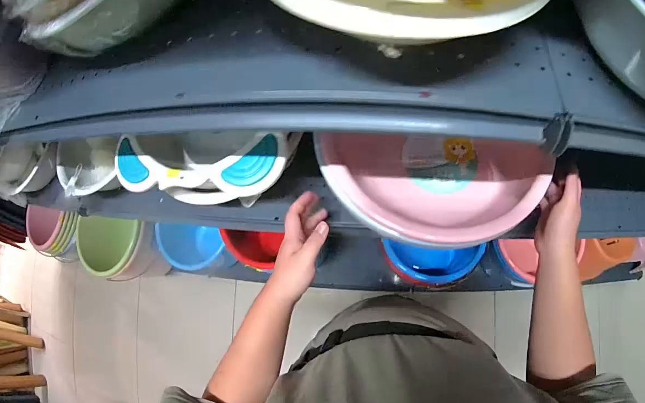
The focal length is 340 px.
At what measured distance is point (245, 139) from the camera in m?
0.425

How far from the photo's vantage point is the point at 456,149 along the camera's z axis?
0.582m

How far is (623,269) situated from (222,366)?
1.756 metres

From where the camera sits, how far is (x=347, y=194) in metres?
0.457

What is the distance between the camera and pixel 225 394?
0.382 meters

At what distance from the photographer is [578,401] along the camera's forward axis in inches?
8.94

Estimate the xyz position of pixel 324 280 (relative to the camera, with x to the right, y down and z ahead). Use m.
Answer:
(0.004, 0.326, 1.383)

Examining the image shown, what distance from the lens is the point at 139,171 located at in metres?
0.442

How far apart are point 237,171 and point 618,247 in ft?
4.422

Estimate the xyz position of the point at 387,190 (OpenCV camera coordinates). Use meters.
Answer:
(0.112, -0.019, 0.581)

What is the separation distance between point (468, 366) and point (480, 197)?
0.338 meters

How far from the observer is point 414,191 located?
572 mm

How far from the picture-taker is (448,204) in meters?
0.556

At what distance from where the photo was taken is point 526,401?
22.8 centimetres

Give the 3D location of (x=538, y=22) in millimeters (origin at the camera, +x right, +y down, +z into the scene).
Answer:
(197, -175, 243)
